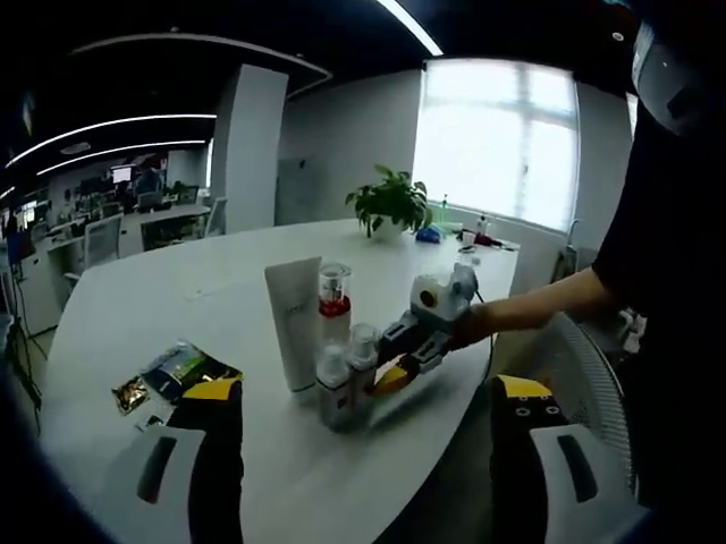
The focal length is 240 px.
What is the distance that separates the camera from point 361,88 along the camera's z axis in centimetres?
248.4

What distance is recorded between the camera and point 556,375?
174 mm

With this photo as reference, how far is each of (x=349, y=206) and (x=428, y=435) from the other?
9.786 ft

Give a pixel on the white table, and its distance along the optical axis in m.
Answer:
(170,295), 0.446 m

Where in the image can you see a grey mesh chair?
(590, 385)

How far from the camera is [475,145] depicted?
6.557 feet

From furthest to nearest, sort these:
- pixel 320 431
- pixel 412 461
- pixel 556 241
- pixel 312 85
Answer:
pixel 312 85 > pixel 556 241 > pixel 320 431 > pixel 412 461

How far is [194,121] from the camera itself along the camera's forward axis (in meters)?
3.64

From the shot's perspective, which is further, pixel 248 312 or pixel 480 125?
pixel 480 125

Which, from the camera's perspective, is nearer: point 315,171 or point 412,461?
point 412,461

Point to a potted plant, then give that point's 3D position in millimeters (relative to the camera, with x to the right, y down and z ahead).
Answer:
(391,204), at (104, -288, 998)

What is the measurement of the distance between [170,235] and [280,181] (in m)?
2.03

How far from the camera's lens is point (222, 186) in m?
2.38

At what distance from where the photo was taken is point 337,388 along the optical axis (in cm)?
20.5

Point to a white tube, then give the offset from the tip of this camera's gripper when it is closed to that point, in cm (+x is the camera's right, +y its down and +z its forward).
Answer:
(295, 323), offset (-6.6, -0.1, 9.4)

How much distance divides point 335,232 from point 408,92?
220.9 cm

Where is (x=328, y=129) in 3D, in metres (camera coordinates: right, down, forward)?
(-0.553, -2.000, 2.926)

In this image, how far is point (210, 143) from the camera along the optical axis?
4568mm

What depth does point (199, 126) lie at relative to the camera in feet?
12.79

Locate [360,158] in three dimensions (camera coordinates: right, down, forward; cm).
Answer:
(-9.3, -141.6, 275.7)

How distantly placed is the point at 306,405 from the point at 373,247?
2.617 ft
